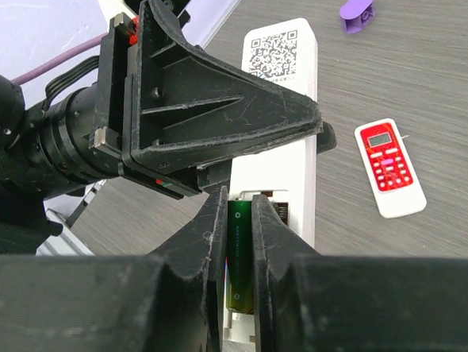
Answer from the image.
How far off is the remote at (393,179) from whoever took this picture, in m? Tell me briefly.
The remote at (393,179) lies at roughly 0.423 metres from the camera.
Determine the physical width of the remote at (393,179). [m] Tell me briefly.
To grasp the remote at (393,179), the gripper must open about 0.053 metres.
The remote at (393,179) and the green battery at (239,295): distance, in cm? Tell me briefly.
The estimated distance from the green battery at (239,295) to the remote at (393,179) is 34.8 centimetres.
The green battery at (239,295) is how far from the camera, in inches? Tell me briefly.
Relative to the camera, the green battery at (239,295) sits at a depth of 5.0 inches.
